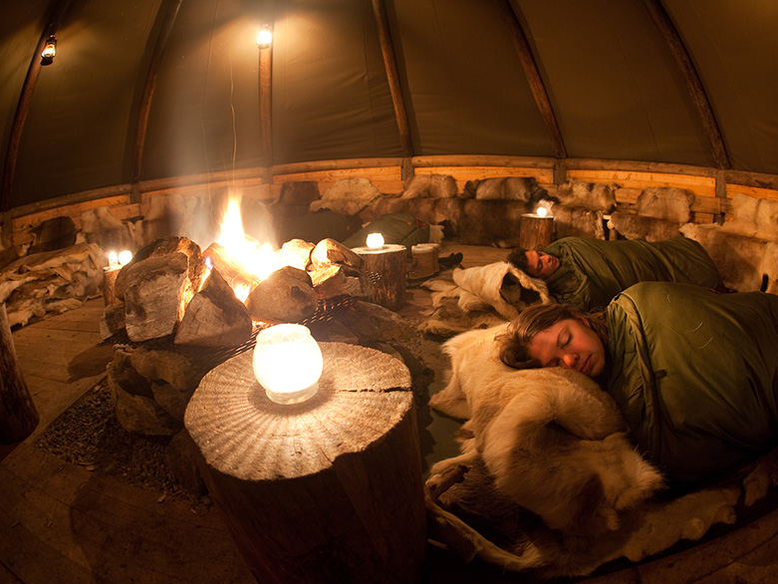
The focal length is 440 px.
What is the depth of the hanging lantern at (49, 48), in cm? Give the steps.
Edge pixels: (54, 34), (43, 66)
Real size ≈ 33.2 cm
Apparent size = sqrt((54 - 43)^2 + (66 - 34)^2) = 34 px
Depth = focal length * real size / apparent size = 440 * 33.2 / 34 = 429.6 cm
